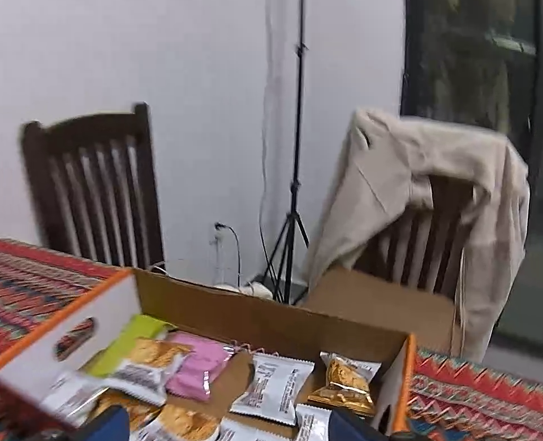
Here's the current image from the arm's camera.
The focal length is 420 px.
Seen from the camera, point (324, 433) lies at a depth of 322 mm.
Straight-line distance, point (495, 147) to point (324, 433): 876 mm.
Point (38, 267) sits 621 mm from the camera.
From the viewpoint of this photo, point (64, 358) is 370 mm away.
